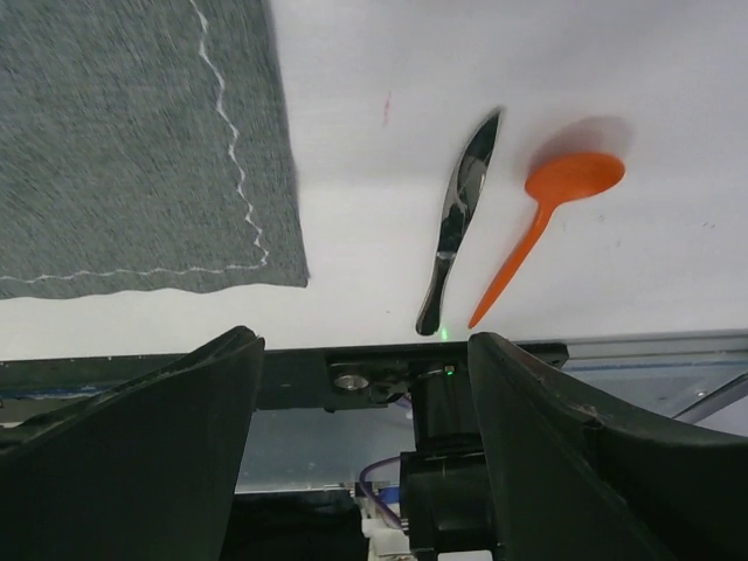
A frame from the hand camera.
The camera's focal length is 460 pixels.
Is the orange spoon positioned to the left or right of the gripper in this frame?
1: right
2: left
1
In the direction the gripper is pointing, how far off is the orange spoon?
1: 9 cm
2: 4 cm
1
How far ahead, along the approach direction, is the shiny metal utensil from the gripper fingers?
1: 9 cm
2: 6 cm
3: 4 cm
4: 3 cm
1
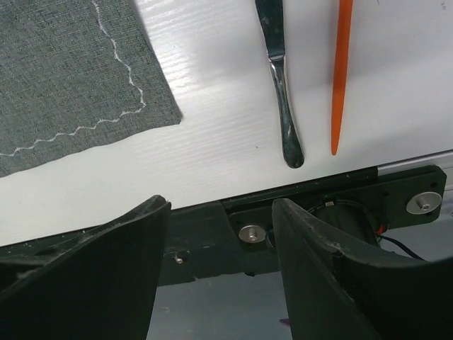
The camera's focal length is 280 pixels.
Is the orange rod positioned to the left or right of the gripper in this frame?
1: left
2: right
2
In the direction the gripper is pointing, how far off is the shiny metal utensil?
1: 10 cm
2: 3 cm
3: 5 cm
1
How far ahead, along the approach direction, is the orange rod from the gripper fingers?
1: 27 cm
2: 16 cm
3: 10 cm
3
